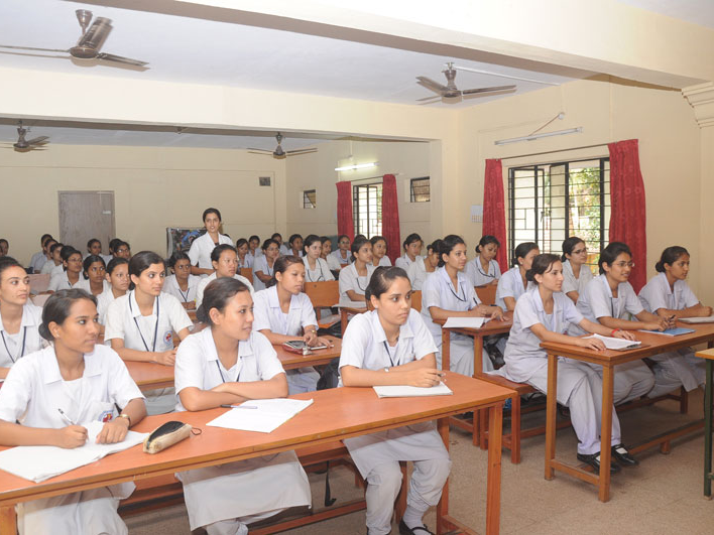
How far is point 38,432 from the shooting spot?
2022 mm

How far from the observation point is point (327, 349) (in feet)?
12.3

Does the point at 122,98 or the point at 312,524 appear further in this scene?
the point at 122,98

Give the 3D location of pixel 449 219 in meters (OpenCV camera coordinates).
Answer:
(1.44, -0.76, 9.24)

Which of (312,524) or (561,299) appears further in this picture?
(561,299)

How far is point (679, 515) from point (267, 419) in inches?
99.2

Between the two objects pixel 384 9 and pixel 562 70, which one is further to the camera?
pixel 562 70

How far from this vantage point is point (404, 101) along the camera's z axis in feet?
27.6

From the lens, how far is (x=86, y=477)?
178 centimetres

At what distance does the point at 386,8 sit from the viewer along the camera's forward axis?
360 cm

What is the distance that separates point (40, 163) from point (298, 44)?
8.91 metres

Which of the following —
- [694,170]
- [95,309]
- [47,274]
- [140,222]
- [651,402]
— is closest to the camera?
[95,309]

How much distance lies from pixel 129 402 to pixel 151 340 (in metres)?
1.50

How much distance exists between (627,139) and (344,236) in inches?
194

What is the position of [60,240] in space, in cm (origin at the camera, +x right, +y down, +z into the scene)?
(-633, -58, 1253)

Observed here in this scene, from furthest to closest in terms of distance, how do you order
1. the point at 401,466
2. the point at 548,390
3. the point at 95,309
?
the point at 548,390 > the point at 401,466 > the point at 95,309

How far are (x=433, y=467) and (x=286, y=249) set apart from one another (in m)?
10.1

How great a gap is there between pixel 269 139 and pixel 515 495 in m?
10.2

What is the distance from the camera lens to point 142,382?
3.01 metres

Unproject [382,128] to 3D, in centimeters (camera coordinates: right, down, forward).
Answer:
(37, -201, 852)

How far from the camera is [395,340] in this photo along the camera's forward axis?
3129 mm

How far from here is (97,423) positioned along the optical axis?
224 centimetres

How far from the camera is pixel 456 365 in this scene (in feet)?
16.2
